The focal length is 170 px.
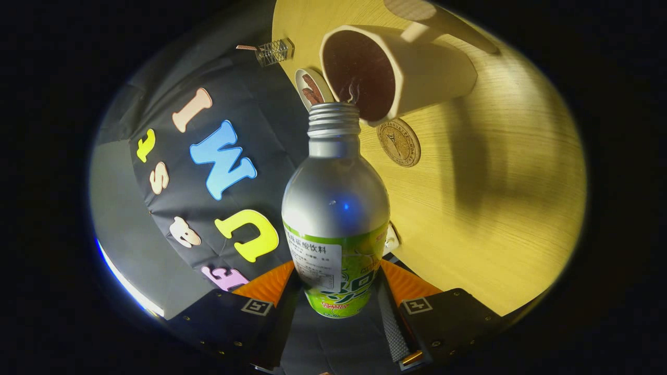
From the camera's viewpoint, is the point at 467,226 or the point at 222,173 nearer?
the point at 467,226

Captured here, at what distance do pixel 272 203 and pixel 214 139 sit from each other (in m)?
0.459

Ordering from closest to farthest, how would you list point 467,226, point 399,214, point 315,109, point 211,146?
point 315,109, point 467,226, point 399,214, point 211,146

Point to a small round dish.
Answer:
[312, 88]

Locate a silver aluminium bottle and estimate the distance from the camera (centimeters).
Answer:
[336, 208], 7.6 centimeters

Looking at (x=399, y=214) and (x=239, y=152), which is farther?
(x=239, y=152)

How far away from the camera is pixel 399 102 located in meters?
0.070

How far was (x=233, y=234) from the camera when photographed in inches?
28.73

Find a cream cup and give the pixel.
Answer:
(417, 67)

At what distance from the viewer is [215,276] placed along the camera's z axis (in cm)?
77.1

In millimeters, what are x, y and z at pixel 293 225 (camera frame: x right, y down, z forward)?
(-23, 18, 84)

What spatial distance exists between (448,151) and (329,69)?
0.536 feet

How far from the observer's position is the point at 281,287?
0.308ft

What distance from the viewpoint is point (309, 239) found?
0.267ft

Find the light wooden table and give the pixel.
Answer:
(495, 208)

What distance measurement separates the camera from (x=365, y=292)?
11.4 centimetres

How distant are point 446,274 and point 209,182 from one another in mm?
1006

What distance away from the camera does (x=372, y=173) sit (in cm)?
9.0

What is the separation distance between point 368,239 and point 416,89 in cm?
9.4

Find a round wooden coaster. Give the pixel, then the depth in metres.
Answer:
[398,141], 0.244 metres

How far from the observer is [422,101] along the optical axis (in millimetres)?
76

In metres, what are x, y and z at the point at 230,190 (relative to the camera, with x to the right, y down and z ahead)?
(-0.503, -0.018, 0.681)
